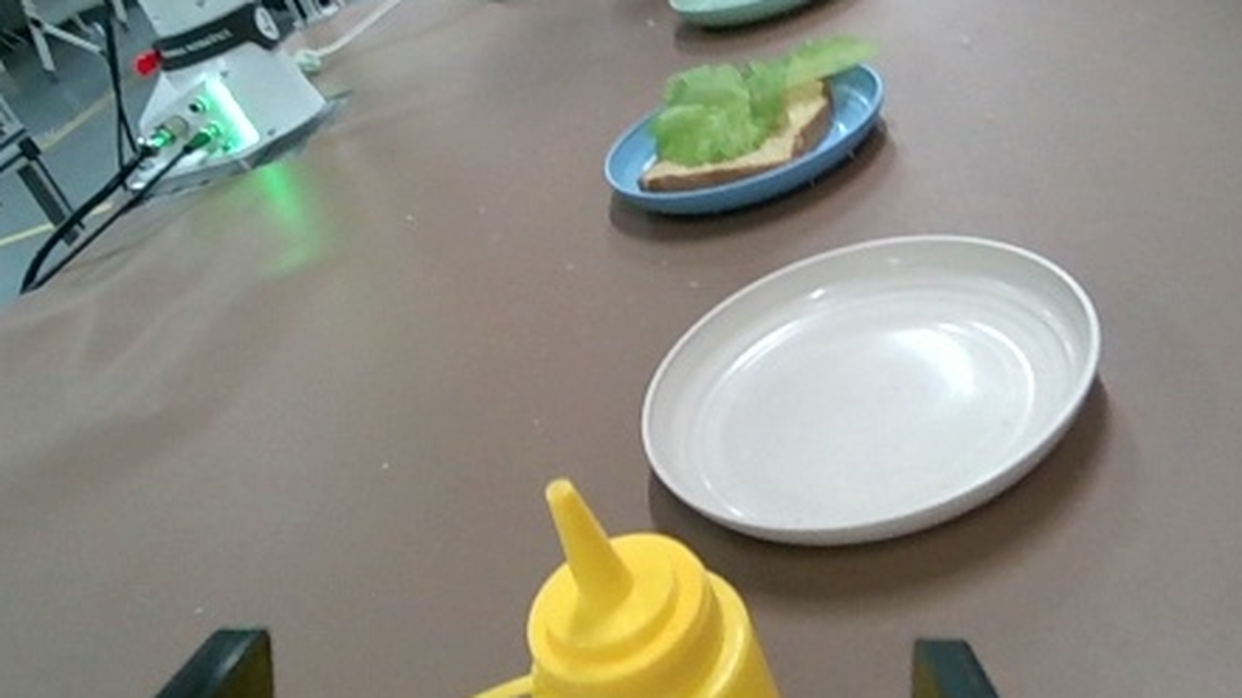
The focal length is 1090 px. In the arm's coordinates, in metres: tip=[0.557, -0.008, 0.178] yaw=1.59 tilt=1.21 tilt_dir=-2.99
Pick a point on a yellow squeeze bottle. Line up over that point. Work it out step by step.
Yellow squeeze bottle: at (651, 682)
Going straight down, the gripper lands: below the picture
Gap right in the picture ≈ -0.004 m
Gap up in the picture ≈ 0.026 m
Picture right, in the arm's axes = (cos(yaw), sin(yaw)) = (cos(1.59), sin(1.59)) = (-0.019, 1.000)
Picture up, in the arm's axes = (-sin(yaw), cos(yaw)) = (-1.000, -0.019)
Move = gap right × picture right + gap up × picture up = -0.004 × (-0.019, 1.000) + 0.026 × (-1.000, -0.019) = (-0.026, -0.004) m
Target = tip + move = (0.557, -0.008) + (-0.026, -0.004) = (0.531, -0.012) m
Length of the move = √((-0.026)² + (-0.004)²) = 0.026 m
Lined up before moving (within 0.02 m)? 0.026 ≥ 0.02, so no
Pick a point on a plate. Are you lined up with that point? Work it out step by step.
Plate: at (877, 386)
Going straight down, the gripper lands: below the picture
Gap right in the picture ≈ 0.049 m
Gap up in the picture ≈ 0.285 m
Picture right, in the arm's axes = (cos(yaw), sin(yaw)) = (cos(1.59), sin(1.59)) = (-0.019, 1.000)
Picture up, in the arm's axes = (-sin(yaw), cos(yaw)) = (-1.000, -0.019)
Move = gap right × picture right + gap up × picture up = 0.049 × (-0.019, 1.000) + 0.285 × (-1.000, -0.019) = (-0.286, 0.044) m
Target = tip + move = (0.557, -0.008) + (-0.286, 0.044) = (0.271, 0.036) m
Length of the move = √((-0.286)² + 0.044²) = 0.289 m
Lined up (within 0.02 m)? 0.289 ≥ 0.02, so no
